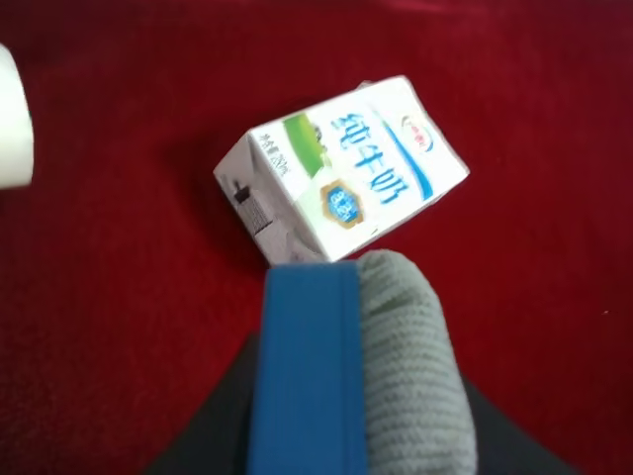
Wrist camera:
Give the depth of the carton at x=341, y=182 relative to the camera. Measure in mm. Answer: around 256 mm
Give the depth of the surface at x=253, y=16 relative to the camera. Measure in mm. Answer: around 326 mm
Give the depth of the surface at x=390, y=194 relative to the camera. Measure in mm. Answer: around 271 mm
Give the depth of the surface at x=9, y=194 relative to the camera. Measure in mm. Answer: around 226 mm
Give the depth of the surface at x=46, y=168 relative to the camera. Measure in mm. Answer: around 237 mm
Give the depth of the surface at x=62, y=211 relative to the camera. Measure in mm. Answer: around 234 mm
